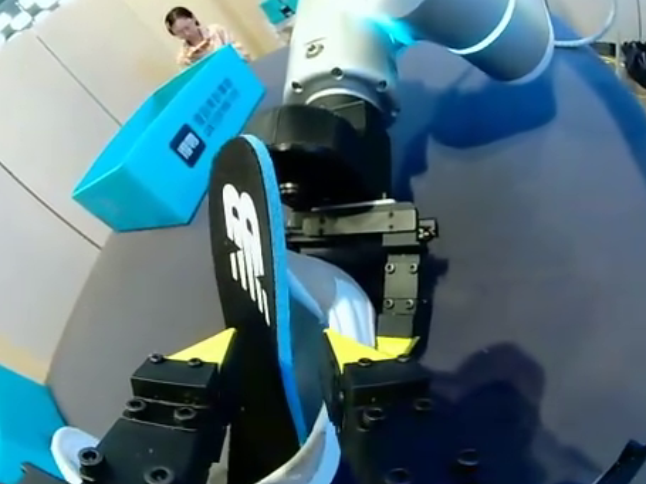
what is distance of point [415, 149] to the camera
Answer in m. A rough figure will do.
Approx. 0.30 metres

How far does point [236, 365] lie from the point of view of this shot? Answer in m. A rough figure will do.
Approx. 0.10 metres

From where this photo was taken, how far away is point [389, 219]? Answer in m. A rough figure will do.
Approx. 0.17 metres

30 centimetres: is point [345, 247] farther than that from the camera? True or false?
False

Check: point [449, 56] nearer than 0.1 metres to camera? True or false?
False

